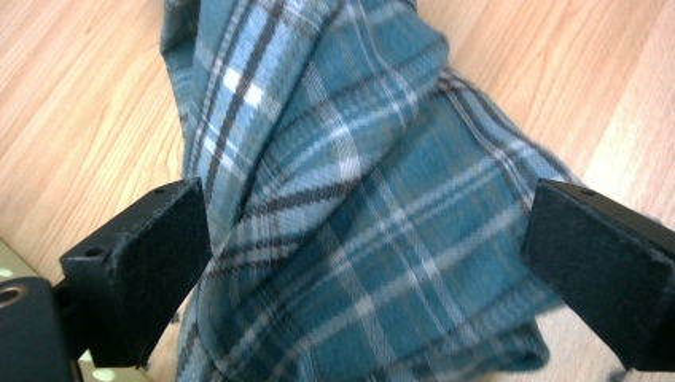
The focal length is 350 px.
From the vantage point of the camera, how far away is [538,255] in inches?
3.39

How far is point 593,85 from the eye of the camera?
0.163m

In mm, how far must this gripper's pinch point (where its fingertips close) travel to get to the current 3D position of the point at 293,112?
42

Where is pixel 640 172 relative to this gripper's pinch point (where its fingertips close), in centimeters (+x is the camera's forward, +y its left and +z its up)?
(3.5, -12.2, 1.6)

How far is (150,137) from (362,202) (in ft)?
0.535

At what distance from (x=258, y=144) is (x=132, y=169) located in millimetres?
140

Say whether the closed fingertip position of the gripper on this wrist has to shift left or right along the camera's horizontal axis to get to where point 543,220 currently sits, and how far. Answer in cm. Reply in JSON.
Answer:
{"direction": "right", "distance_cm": 4.0}

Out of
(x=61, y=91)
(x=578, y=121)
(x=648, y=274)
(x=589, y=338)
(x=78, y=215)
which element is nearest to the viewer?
(x=648, y=274)

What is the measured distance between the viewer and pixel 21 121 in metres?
0.244

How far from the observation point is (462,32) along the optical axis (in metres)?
0.185

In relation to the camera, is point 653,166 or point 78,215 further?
point 78,215

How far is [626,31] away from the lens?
167 mm

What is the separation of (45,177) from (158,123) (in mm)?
86

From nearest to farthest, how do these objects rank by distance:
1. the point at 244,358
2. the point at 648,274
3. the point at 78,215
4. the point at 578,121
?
1. the point at 648,274
2. the point at 244,358
3. the point at 578,121
4. the point at 78,215

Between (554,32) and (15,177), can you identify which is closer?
(554,32)

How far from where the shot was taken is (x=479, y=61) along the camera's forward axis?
178 millimetres

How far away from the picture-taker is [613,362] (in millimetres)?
134

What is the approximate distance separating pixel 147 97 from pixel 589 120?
25.3 centimetres

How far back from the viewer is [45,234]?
0.211 meters

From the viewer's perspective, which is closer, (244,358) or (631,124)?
(244,358)

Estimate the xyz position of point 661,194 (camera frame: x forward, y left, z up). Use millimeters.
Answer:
(144, -136, -2)

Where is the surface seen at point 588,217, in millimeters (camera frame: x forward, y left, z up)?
(70, -51, -5)

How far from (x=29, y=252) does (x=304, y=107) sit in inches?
8.31

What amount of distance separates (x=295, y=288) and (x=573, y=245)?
0.074m

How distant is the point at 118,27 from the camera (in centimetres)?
25.2

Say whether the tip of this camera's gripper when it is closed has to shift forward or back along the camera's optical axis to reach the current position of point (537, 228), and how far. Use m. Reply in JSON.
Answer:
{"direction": "back", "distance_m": 0.028}

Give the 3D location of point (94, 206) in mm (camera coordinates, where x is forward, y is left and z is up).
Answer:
(211, 149, -9)
